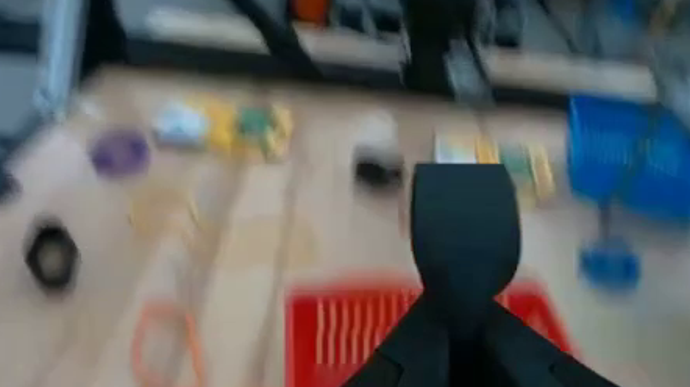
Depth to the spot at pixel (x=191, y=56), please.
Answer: 60.8 centimeters.
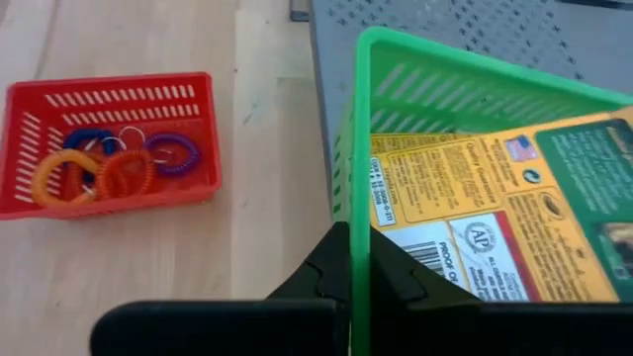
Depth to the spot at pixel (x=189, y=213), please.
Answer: 29.4 centimeters.
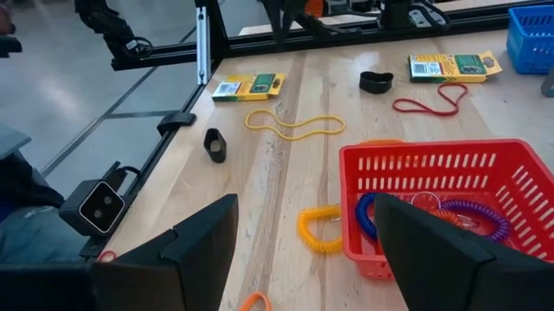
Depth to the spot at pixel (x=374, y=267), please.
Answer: 20.3 centimeters.
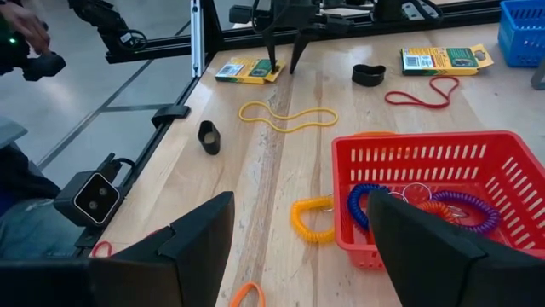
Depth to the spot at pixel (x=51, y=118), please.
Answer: 228.4 centimeters.
